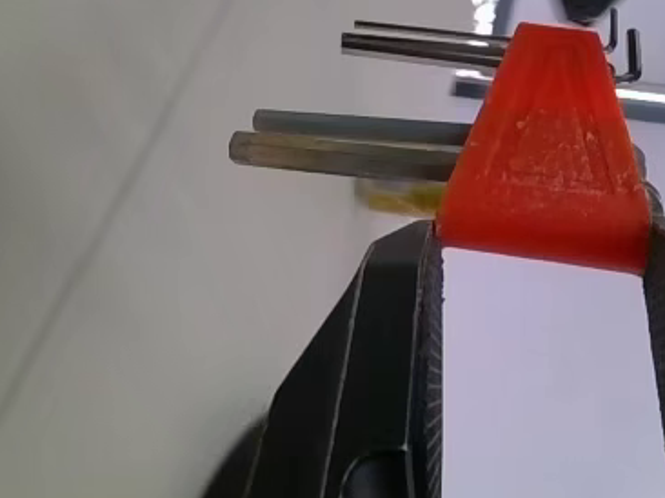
the surface at (x=531, y=226) observed depth ... 0.09 metres
the surface at (x=446, y=128) observed depth ... 0.12 metres
the surface at (x=391, y=246) observed depth ... 0.09 metres
